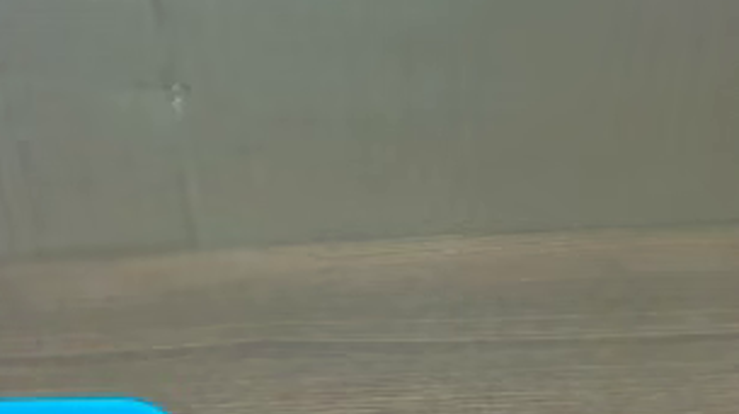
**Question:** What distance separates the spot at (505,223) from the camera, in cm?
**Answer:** 65.6

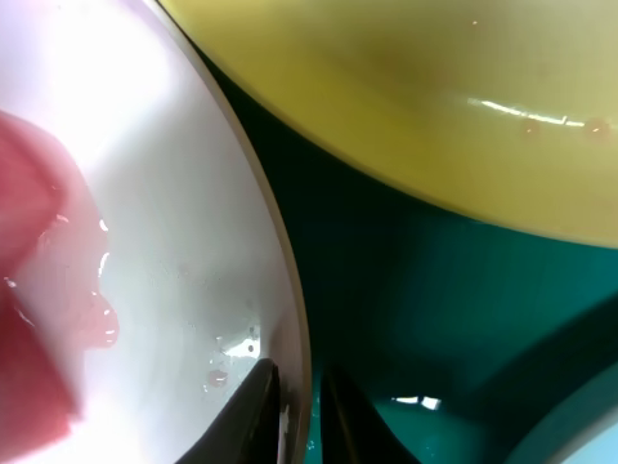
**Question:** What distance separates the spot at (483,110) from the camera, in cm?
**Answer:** 8.5

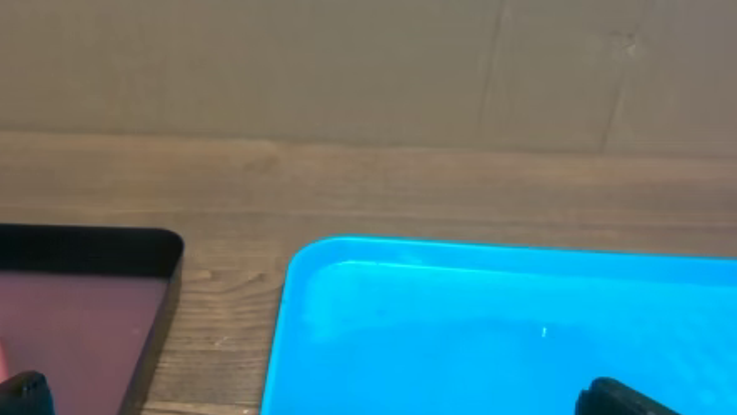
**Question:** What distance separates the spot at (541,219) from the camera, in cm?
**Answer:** 50.4

